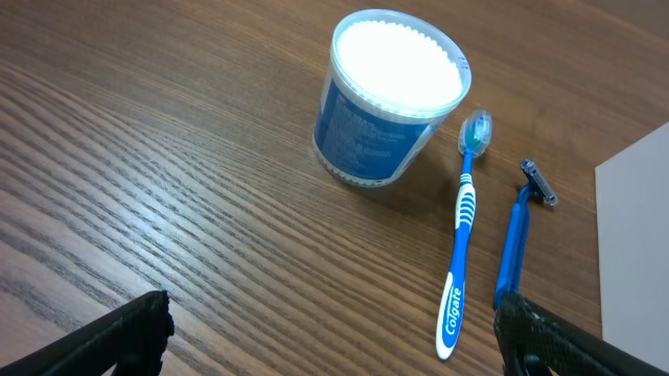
measured fingertip distance to the blue razor located at (537, 187) - 22.6 cm
fingertip plane to the toothbrush located at (477, 125) - 18.9 cm
the toothbrush located at (477, 125) lateral side - right
